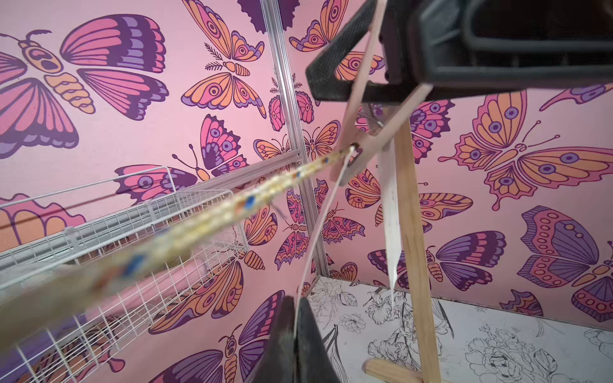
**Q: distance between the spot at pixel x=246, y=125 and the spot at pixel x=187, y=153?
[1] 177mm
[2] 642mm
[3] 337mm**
[1] 177mm

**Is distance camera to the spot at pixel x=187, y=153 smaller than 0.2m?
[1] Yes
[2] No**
[2] No

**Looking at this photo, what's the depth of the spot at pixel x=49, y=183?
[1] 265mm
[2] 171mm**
[1] 265mm

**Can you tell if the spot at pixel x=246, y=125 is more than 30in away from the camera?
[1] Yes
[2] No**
[2] No

